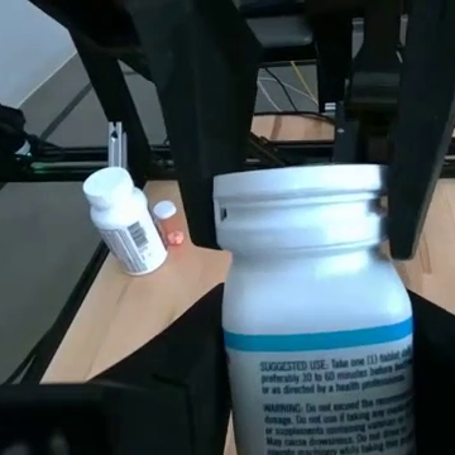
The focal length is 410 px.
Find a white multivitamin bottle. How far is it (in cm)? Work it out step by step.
Location: (316, 310)
Opposite edges: (222, 319), (410, 306)
Apparent span = sqrt((410 - 222)^2 + (319 - 306)^2) = 188 px
Physical span ≈ 3.6 cm
Depth = focal length * physical span / apparent span = 410 * 3.6 / 188 = 7.9 cm
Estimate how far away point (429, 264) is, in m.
0.485
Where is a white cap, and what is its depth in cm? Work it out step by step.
Location: (108, 185)
Opposite edges: (86, 197), (129, 176)
Apparent span = sqrt((129 - 86)^2 + (197 - 176)^2) = 48 px
Physical span ≈ 5.2 cm
Depth = focal length * physical span / apparent span = 410 * 5.2 / 48 = 44.4 cm
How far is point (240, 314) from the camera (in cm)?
7.7
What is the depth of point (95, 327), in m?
0.480
